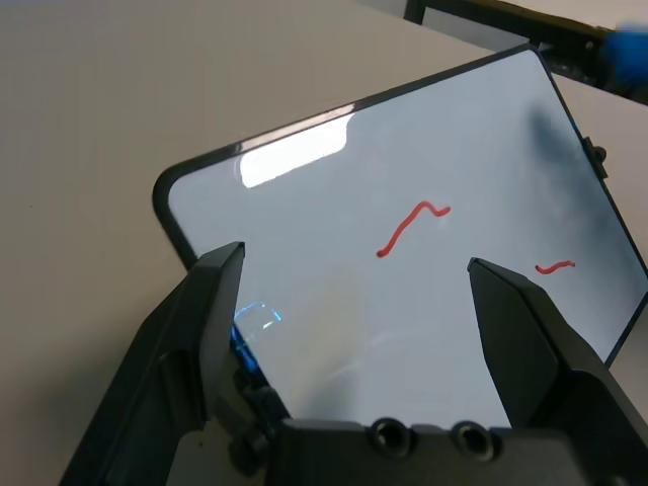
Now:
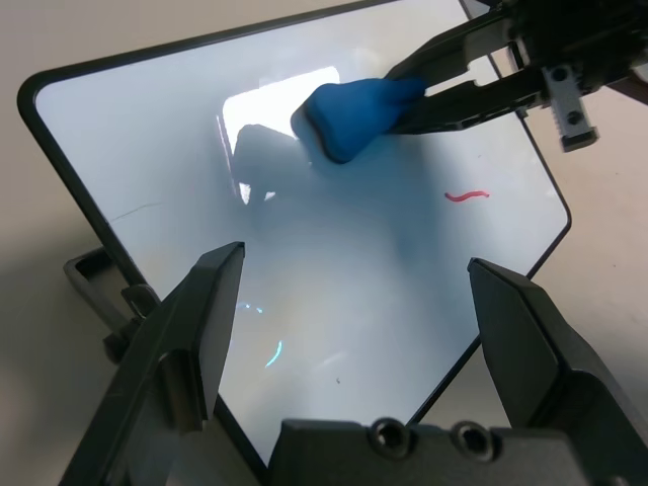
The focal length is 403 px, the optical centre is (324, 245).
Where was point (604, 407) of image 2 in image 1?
on the gripper
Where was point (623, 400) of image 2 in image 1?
on the gripper
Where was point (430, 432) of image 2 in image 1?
on the gripper
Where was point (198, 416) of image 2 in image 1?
on the gripper
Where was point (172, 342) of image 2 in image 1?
on the gripper
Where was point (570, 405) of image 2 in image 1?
on the gripper
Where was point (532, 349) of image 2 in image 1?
on the gripper
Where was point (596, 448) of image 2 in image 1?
on the gripper
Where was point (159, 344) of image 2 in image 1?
on the gripper
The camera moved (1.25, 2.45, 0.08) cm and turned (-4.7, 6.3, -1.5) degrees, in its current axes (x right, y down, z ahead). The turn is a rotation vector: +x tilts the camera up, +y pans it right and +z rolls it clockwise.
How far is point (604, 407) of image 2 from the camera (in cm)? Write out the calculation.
Same point in image 1: it moves with the camera, so can't triangulate
Depth by eye: about 7.3 cm
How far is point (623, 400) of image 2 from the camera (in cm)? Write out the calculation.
Same point in image 1: it moves with the camera, so can't triangulate
Depth by eye: about 7.2 cm
